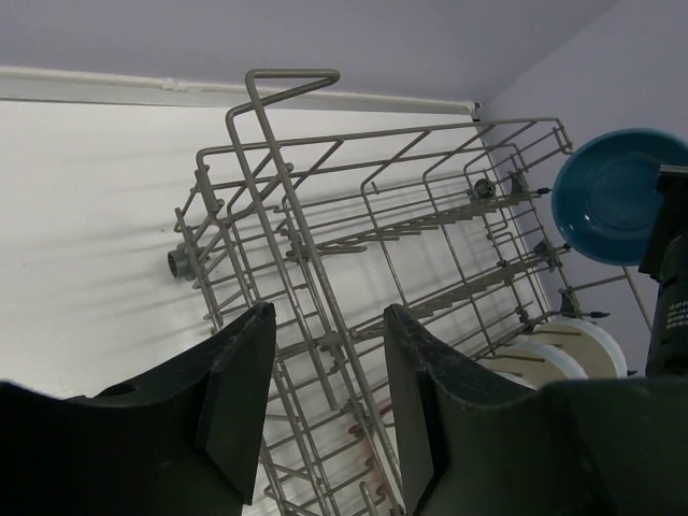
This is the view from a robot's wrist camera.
distance from camera to point 300,91? Answer in cm. Use a full sentence.
Answer:
Point 300,91 sits 24.3 centimetres from the camera.
Tell me how far it is between point 74,188 and point 300,91. Answer in cm. Use a full sentence.
Answer:
distance from point 74,188 to point 300,91 is roughly 25.5 centimetres
In terms of distance to the camera, which is greater: point 74,188 or point 389,413? Use a full sentence.
Answer:
Of point 74,188 and point 389,413, the one with the larger depth is point 389,413.
Which is further into the scene, point 625,37 or point 392,363? Use a full sentence.
Answer:
Between point 625,37 and point 392,363, the greater distance from the camera belongs to point 625,37.
How far is point 541,375 from where the picture was taken? Answer in cm. Use a full sentence.
Answer:
The camera is separated from point 541,375 by 44.1 centimetres.
Tell me how far into the scene point 402,381 sits, measured from the camera. Answer in cm. Use a full sentence.
Answer:
From the lens, point 402,381 is about 10.4 centimetres away.
how far between point 392,363 and point 541,375
Answer in cm. Use a full sentence.
Answer:
A string stretched from point 392,363 to point 541,375 would measure 38.0 centimetres.
